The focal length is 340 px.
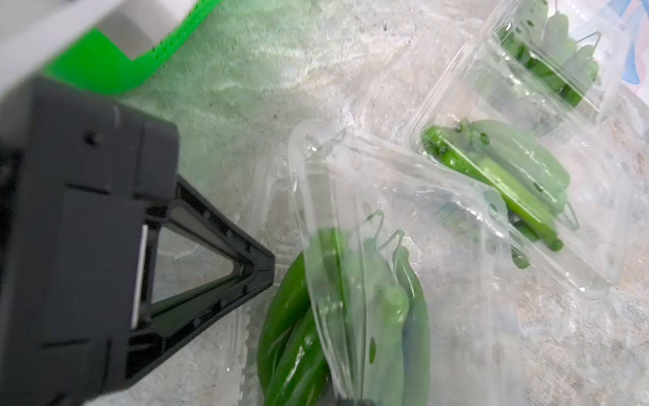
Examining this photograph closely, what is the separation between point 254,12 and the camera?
303 mm

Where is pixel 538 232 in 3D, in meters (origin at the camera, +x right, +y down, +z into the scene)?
(0.173, 0.022, 0.256)

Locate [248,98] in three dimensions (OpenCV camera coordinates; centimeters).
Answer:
(-5.5, -7.2, 26.9)

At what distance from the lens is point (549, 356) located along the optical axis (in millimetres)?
251

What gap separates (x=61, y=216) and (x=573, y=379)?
1.100ft

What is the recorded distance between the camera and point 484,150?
0.26m

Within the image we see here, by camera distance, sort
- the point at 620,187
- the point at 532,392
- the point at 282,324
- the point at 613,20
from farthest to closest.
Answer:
the point at 613,20, the point at 620,187, the point at 532,392, the point at 282,324

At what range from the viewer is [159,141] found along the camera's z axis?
0.09 metres

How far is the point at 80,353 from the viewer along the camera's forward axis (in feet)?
0.23

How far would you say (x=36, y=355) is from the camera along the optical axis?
0.217 feet

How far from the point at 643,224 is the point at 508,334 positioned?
0.815 feet

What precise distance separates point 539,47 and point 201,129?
11.43 inches

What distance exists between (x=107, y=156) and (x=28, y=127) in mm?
13

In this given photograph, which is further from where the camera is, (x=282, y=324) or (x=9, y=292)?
(x=282, y=324)

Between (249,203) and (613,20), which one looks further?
(613,20)

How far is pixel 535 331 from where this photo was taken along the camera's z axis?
0.840 ft

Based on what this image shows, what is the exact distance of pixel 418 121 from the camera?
12.14 inches

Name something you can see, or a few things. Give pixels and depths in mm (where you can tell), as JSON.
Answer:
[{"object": "lid", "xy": [335, 330]}, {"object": "peppers", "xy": [293, 345], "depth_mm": 168}]
